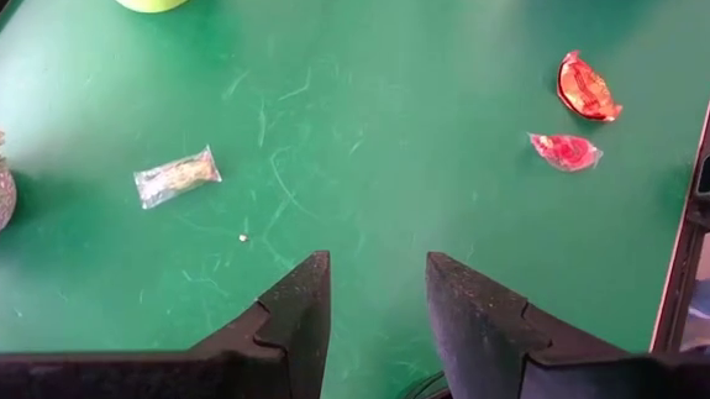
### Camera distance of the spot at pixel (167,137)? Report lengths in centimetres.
I'd estimate 38.6cm.

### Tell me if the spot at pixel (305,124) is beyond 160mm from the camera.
Yes

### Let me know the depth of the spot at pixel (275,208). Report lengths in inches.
I'd estimate 14.7in.

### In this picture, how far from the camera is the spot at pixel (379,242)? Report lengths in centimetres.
36.7cm from the camera.

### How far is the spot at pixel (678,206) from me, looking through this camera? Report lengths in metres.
Roughly 0.379m.

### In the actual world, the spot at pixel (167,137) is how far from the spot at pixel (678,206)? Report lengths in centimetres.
Roughly 49.1cm in a straight line.

